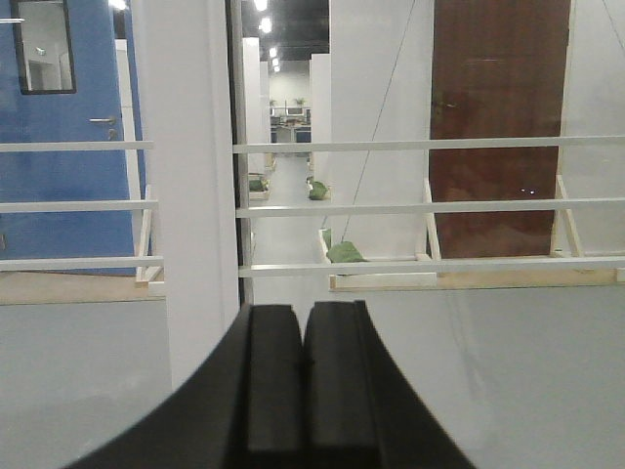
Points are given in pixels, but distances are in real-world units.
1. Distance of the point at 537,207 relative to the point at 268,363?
19.4in
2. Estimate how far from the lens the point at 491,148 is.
19.6in
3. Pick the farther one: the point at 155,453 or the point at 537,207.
the point at 537,207
